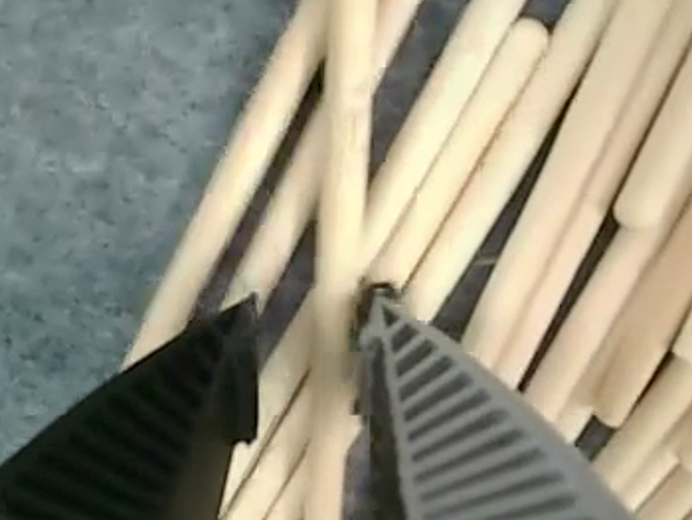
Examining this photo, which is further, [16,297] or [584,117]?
[16,297]

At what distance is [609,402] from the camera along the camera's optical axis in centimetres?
12.8

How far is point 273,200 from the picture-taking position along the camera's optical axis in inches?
4.78

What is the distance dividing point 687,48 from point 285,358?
6.9cm

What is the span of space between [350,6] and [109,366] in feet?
0.22

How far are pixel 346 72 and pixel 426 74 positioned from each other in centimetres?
1.3

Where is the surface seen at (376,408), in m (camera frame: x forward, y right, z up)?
(0.112, 0.004, -0.018)

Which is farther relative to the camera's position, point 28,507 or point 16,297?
point 16,297

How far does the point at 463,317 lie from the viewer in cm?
13.1

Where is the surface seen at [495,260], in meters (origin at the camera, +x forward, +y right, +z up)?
(0.125, 0.021, 0.000)

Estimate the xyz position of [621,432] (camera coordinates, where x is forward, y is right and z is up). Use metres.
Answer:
(0.135, 0.040, -0.025)

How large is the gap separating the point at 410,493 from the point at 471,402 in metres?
0.02

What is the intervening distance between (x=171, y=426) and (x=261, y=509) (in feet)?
0.16

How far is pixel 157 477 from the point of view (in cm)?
9.7

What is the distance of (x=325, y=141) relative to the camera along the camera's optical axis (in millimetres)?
114

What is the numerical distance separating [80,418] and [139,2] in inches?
2.02

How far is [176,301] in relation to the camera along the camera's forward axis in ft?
0.42

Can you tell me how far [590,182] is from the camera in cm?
11.5

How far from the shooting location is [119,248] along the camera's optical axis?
0.13 metres

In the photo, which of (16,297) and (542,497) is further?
(16,297)

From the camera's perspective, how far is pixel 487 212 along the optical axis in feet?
0.39
